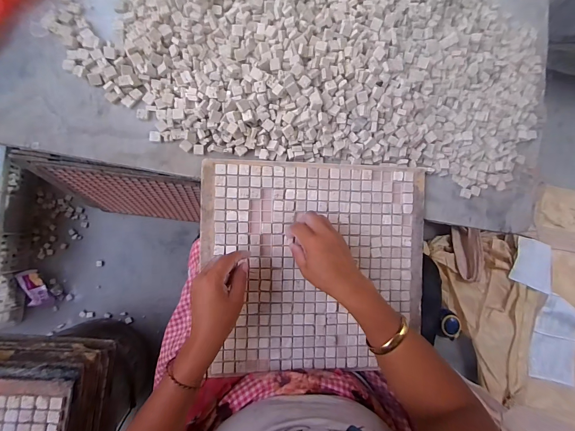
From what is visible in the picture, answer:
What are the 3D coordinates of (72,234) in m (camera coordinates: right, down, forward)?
(-0.638, 0.058, 0.892)

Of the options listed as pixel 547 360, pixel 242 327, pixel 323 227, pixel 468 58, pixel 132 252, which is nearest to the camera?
pixel 323 227

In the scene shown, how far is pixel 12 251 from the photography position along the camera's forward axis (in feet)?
2.59

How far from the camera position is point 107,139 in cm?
46.1

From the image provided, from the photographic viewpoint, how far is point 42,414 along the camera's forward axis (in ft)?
1.31

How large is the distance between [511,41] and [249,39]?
1.570 ft

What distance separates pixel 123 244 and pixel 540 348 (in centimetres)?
139.2

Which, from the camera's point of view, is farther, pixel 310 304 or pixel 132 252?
pixel 132 252

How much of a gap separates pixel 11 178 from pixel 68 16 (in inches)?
22.24

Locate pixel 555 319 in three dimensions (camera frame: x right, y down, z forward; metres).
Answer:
(0.915, 0.355, 1.027)

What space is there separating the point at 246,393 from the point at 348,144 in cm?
39.4

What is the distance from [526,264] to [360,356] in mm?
894

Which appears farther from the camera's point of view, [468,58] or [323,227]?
[468,58]

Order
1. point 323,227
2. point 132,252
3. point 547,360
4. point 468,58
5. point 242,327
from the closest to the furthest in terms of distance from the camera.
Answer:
point 323,227
point 242,327
point 468,58
point 132,252
point 547,360

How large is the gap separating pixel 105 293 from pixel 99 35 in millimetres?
698

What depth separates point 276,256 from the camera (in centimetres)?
45.9

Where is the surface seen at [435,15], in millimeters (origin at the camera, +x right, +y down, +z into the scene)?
(243, -329, 494)

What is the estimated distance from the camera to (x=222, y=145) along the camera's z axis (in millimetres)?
464

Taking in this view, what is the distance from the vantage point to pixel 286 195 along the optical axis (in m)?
0.46

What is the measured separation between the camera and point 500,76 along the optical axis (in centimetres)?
53.2

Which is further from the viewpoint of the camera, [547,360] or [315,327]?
[547,360]

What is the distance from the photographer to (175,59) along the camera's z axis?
0.47 metres

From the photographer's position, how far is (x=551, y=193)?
1.15 meters
